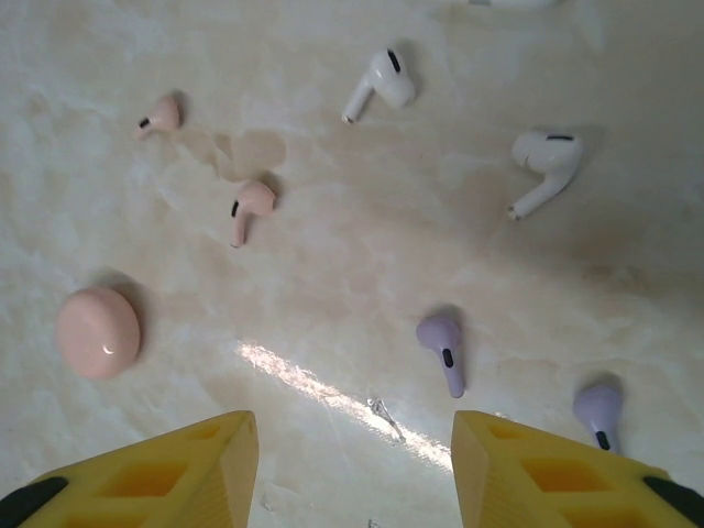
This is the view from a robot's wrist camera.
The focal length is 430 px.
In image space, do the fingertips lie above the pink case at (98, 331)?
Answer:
No
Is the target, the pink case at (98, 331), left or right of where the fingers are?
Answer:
Left
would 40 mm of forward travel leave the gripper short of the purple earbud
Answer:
Yes
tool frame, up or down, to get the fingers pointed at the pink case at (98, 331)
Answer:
Down
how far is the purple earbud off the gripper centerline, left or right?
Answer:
Right 35 mm
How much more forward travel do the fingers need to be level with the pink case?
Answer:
116 mm
